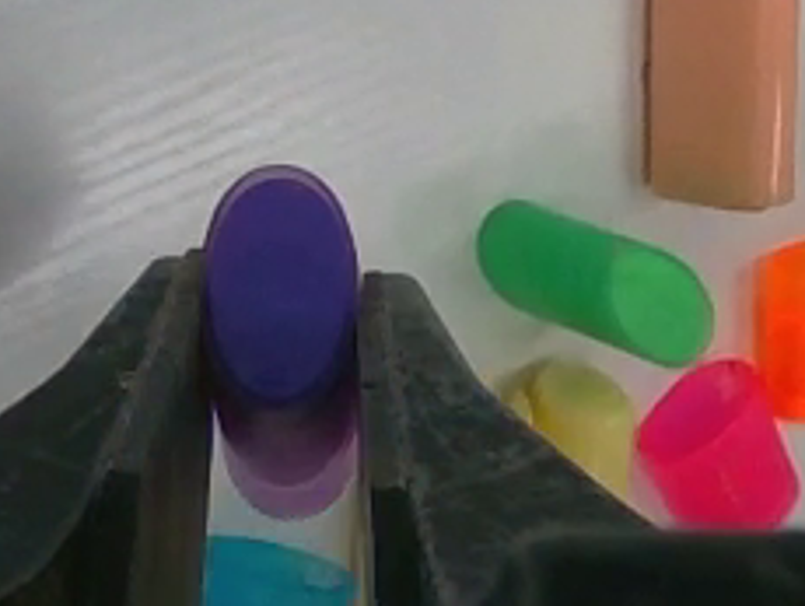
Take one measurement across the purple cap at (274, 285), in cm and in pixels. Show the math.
True size ≈ 1.4 cm
Endpoints: (204, 285), (355, 285)
Size in pixels = 355 − 204 = 151 px
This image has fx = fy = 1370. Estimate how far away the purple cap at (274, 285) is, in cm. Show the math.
Depth = focal length × true size / size in pixels = 1370 × 1.4 / 151 = 12.7 cm
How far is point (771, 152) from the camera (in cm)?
22.0
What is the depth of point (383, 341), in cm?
11.7
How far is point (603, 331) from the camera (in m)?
0.201
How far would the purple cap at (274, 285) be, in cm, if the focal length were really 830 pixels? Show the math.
Depth = focal length × true size / size in pixels = 830 × 1.4 / 151 = 7.7 cm
